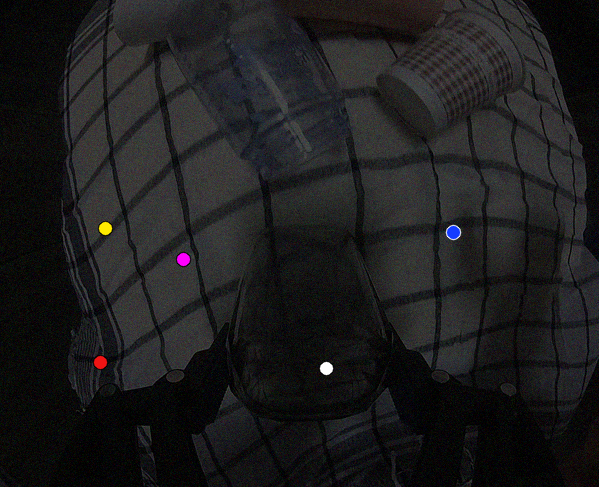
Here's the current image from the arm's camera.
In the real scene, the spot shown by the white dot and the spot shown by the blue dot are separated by 0.15 m, point to point.
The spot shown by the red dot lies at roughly 0.18 m from the camera.
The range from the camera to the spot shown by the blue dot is 0.16 m.
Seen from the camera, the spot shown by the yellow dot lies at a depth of 0.17 m.
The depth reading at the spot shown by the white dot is 0.08 m.
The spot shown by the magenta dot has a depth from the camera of 0.17 m.
